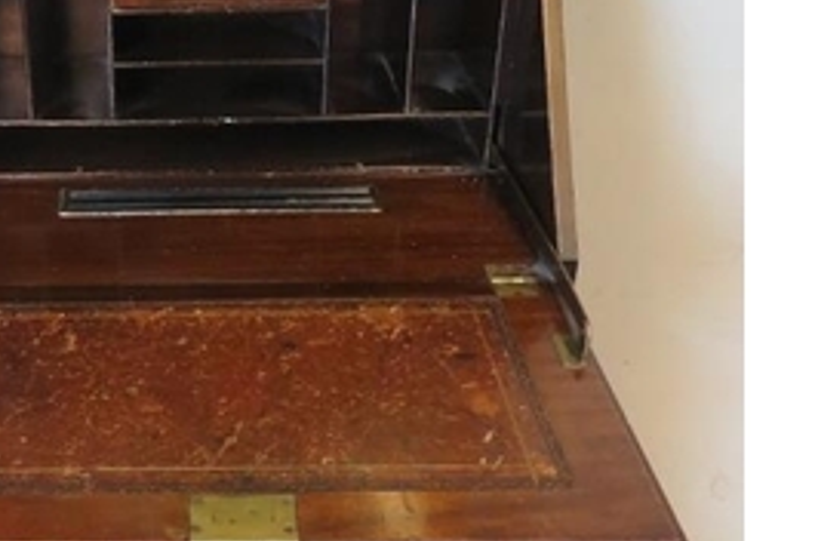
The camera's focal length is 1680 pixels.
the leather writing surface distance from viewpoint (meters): 1.32
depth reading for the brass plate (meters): 1.21
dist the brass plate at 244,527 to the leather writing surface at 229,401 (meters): 0.13
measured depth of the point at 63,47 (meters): 1.61
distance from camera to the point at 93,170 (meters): 1.62
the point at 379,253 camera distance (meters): 1.49
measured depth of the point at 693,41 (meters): 1.76
